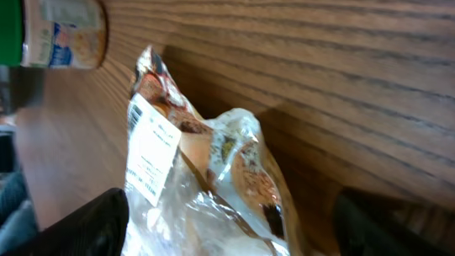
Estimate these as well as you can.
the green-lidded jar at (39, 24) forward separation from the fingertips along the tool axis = 136 millimetres
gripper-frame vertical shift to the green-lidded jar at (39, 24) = up 41 millimetres
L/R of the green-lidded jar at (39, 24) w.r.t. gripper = left
